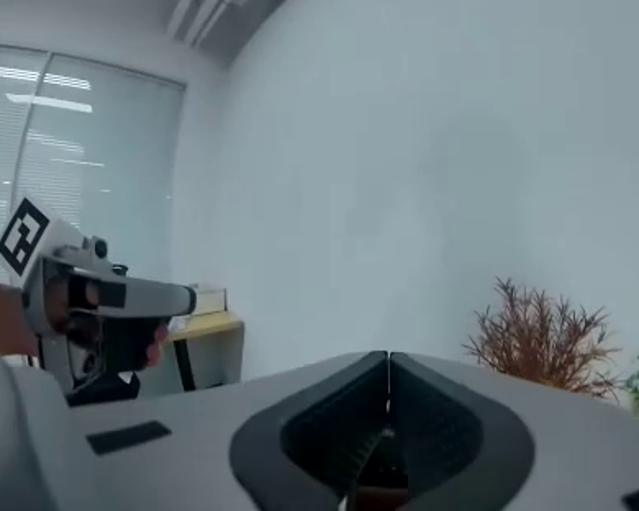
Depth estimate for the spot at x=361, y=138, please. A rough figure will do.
The spot at x=361, y=138 is at a depth of 67 centimetres.
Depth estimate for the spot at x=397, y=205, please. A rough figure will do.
The spot at x=397, y=205 is at a depth of 58 centimetres.
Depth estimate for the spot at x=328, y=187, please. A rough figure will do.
The spot at x=328, y=187 is at a depth of 78 centimetres.
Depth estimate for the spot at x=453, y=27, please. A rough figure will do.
The spot at x=453, y=27 is at a depth of 42 centimetres.
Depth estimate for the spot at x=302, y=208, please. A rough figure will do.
The spot at x=302, y=208 is at a depth of 90 centimetres.
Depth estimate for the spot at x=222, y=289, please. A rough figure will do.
The spot at x=222, y=289 is at a depth of 159 centimetres.
